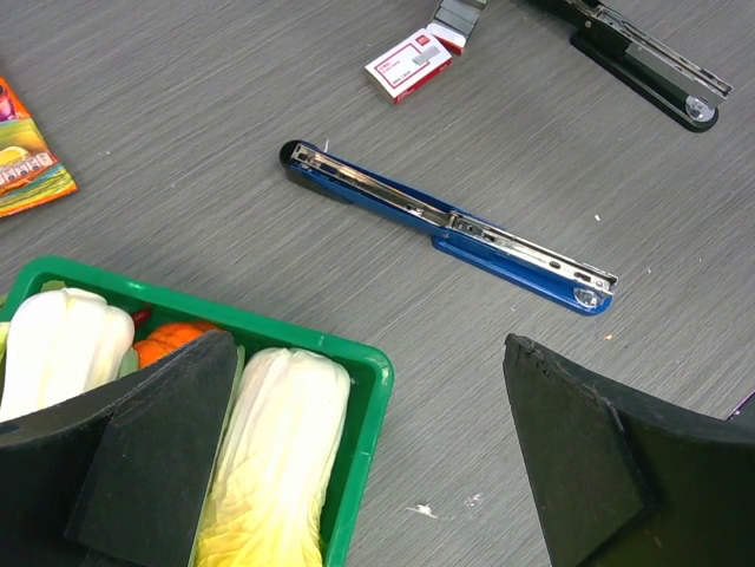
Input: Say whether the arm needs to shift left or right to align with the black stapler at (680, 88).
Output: right
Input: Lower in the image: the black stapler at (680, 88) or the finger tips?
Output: the finger tips
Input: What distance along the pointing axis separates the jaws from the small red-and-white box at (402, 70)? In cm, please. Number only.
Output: 31.4
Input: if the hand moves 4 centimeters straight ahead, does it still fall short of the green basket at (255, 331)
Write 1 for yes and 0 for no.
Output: 1
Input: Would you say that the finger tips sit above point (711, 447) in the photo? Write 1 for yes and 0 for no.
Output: 1
